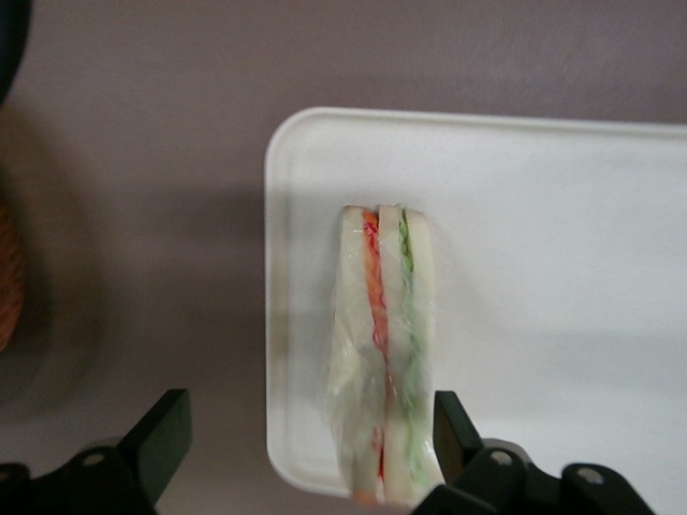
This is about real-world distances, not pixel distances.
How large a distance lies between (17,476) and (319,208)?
0.189 metres

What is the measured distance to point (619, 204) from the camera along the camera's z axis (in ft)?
0.755

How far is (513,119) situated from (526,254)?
77mm

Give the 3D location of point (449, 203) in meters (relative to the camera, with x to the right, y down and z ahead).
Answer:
(0.060, -0.035, 0.244)

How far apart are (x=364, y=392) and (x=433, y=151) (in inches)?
5.40

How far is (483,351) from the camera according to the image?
266 millimetres

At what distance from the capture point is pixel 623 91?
8.47 inches

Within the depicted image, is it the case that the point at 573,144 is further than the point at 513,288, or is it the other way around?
the point at 513,288

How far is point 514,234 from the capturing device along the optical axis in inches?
9.57

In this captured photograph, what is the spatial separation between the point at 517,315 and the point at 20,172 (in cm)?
34.0

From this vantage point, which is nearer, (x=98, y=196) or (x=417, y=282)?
(x=417, y=282)

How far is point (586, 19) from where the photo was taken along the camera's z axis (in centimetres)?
20.9

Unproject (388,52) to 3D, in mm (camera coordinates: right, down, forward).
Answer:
(23, -116, 227)

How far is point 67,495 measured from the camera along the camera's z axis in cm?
9.2

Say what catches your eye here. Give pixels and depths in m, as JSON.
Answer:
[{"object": "sandwich", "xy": [385, 365], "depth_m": 0.202}]

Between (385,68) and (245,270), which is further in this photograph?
(245,270)

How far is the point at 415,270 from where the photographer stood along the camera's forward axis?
222mm

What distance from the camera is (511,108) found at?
22.5cm
